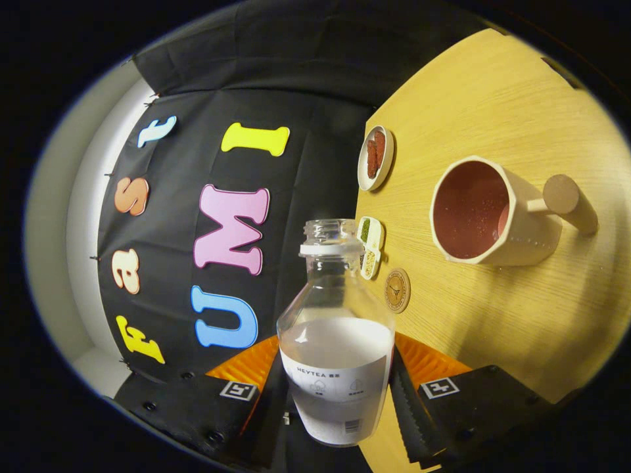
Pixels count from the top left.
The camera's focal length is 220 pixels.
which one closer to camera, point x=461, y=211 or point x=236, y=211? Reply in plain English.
I'd say point x=461, y=211.
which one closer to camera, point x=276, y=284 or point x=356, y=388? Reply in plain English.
I'd say point x=356, y=388.
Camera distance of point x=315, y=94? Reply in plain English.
Its depth is about 84.9 centimeters.
